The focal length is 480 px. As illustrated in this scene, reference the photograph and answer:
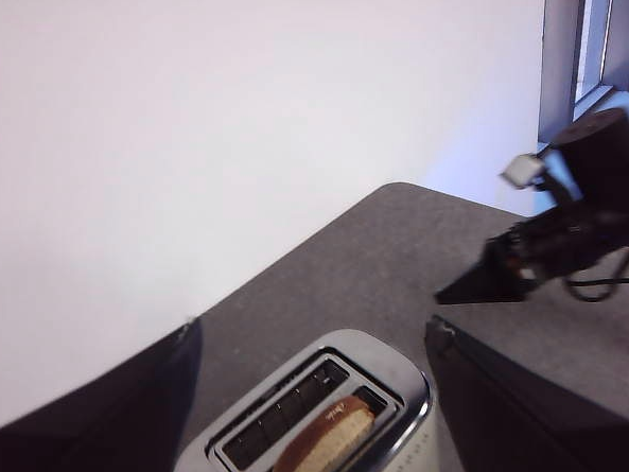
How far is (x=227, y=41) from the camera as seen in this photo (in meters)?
0.744

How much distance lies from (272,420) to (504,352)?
38.7 cm

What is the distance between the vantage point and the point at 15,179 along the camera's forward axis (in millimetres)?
608

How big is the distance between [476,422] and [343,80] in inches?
35.60

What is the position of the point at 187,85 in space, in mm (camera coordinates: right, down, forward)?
(-190, -225, 723)

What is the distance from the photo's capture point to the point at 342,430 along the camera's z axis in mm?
407

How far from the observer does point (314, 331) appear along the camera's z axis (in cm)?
80.2

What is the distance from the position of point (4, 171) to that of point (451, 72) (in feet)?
3.201

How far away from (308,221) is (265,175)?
163 millimetres

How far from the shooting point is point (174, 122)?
2.386ft

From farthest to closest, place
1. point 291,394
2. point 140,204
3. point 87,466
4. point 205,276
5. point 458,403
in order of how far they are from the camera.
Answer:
point 205,276
point 140,204
point 291,394
point 458,403
point 87,466

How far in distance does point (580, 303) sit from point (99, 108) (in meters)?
0.758

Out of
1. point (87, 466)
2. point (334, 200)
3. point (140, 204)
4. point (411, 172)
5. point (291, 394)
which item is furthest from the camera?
point (411, 172)

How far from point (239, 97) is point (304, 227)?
31.9 centimetres

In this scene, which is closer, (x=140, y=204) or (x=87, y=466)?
(x=87, y=466)

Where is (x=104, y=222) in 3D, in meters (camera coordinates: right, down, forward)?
(-0.306, -0.020, 0.705)

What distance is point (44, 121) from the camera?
60.8 cm

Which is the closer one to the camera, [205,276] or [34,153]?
[34,153]

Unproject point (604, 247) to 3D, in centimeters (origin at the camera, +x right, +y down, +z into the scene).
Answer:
(23.1, 0.9, 38.7)

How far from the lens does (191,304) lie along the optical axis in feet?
2.849

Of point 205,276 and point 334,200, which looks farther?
point 334,200

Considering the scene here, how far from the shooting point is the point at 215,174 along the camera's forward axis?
810 millimetres

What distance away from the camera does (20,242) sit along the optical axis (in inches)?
25.08
